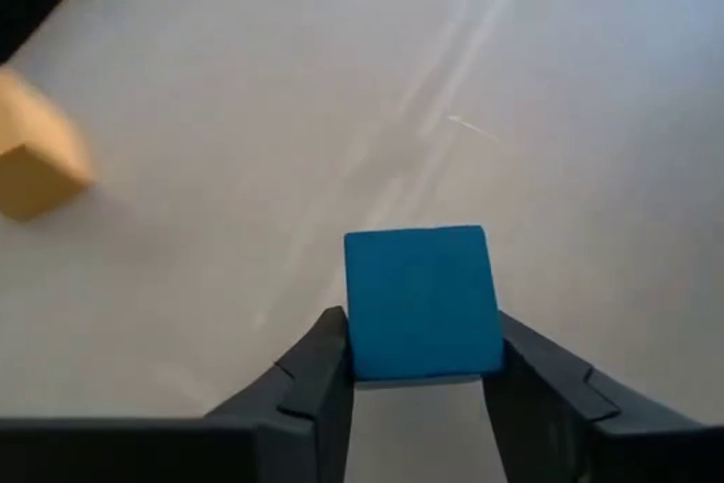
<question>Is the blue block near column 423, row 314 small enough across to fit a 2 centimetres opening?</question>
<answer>no</answer>
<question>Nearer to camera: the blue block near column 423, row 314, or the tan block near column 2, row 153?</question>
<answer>blue block</answer>
